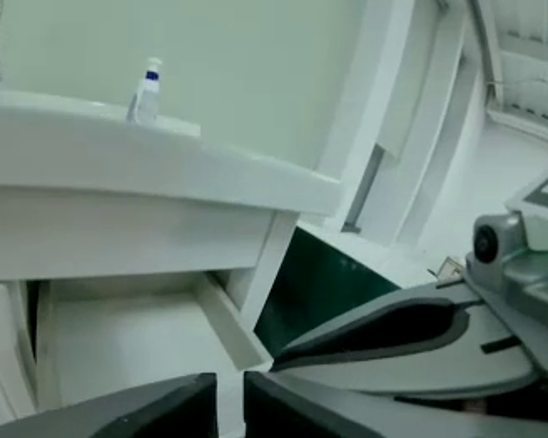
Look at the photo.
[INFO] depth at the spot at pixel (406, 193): 73.5 inches
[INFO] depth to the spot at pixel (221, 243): 11.1 inches
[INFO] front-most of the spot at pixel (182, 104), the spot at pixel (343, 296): the spot at pixel (343, 296)
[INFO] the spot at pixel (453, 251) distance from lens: 119.5 inches
